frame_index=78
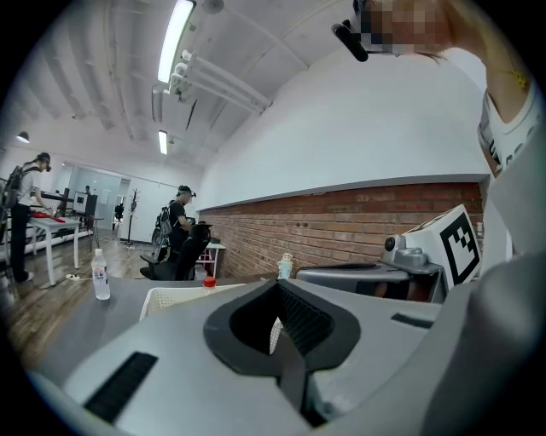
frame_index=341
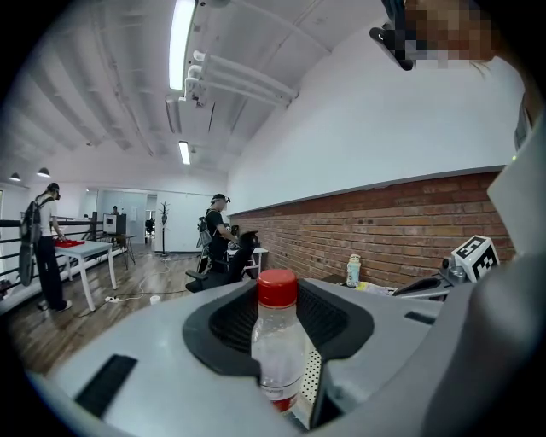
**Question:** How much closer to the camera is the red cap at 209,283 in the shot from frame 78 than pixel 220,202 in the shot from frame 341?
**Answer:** 1.59 metres

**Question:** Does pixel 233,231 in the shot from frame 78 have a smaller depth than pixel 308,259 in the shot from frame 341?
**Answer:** nope

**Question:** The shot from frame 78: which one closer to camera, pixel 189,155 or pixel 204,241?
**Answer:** pixel 204,241

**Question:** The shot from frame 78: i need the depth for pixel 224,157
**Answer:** 2.54 metres

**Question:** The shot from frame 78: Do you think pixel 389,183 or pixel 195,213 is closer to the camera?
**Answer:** pixel 389,183

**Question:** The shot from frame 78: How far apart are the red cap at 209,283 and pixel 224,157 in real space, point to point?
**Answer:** 2.83 metres

